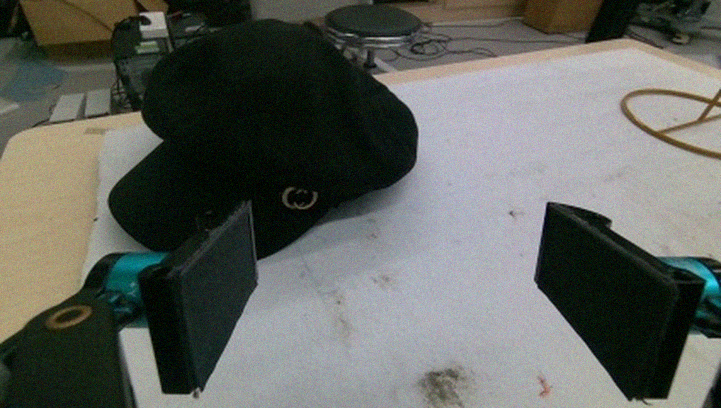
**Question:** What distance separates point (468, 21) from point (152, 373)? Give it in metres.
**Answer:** 3.177 m.

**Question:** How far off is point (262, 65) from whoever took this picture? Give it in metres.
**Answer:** 0.242 m.

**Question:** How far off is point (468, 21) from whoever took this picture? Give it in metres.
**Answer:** 2.832 m.

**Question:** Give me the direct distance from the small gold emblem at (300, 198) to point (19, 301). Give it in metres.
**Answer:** 0.188 m.

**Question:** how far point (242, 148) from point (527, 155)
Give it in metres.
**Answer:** 0.274 m.

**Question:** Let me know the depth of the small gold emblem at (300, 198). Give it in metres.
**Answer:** 0.257 m.

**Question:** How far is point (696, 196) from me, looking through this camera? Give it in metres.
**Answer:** 0.330 m.

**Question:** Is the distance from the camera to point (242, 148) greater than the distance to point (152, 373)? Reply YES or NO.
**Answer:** YES.

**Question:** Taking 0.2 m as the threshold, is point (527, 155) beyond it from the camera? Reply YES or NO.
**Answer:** YES.

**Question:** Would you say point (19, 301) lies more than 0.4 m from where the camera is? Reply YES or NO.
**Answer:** NO.

